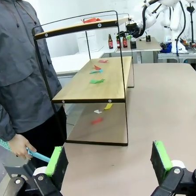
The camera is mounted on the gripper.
If you stretched a string from the point at 6,174 straight to the shelf at pixel 92,80, how long would it be in cm? A rough figure will do. -> 151
which of the shelf at pixel 92,80 and the point at 12,173 does the camera see from farther away -> point at 12,173
The point at 12,173 and the point at 121,120: distance in cm? A rough figure will do. -> 101
